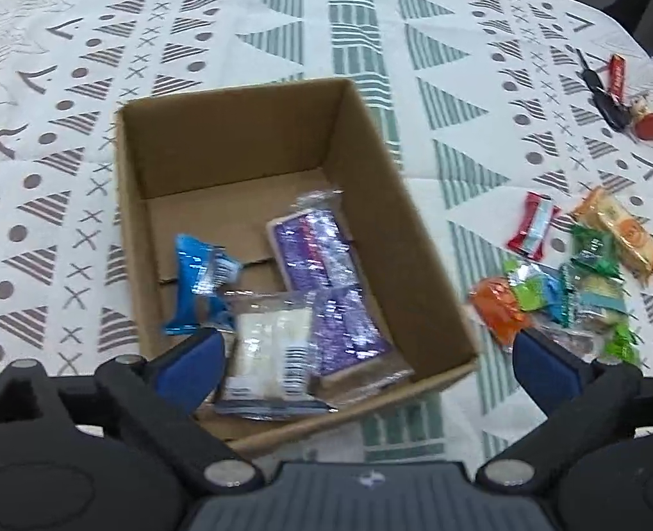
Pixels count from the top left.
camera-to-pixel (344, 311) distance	11.5 inches
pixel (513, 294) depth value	13.1 inches
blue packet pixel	(200, 282)
